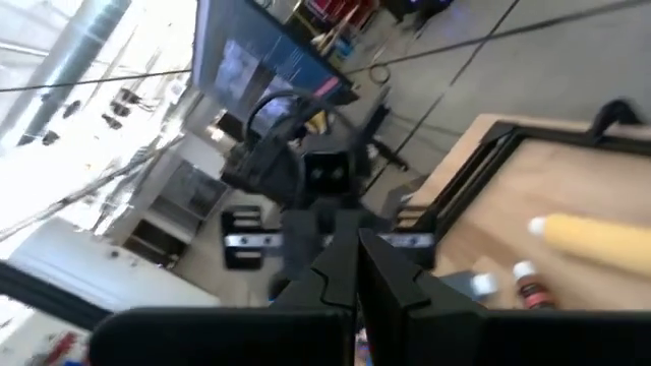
For the point at (437, 48) and the point at (76, 20), whose distance to the camera is larger?
the point at (437, 48)
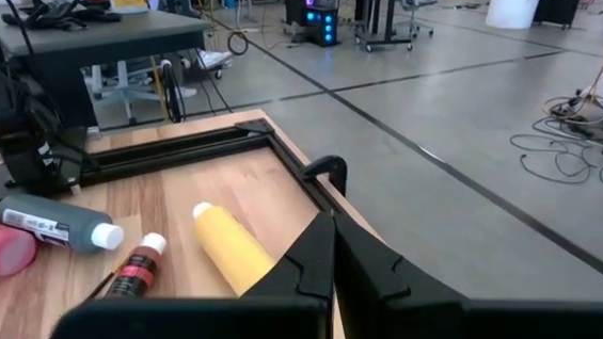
For the point at (173, 284) and the point at (37, 179), whose distance to the camera is larger?
the point at (37, 179)
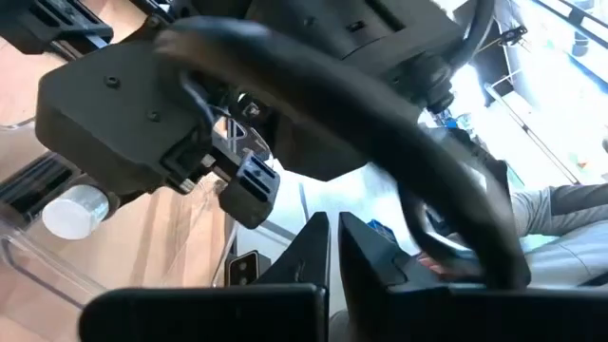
For the point at (120, 177) and the point at (218, 255), whose distance to the camera is larger?
the point at (218, 255)
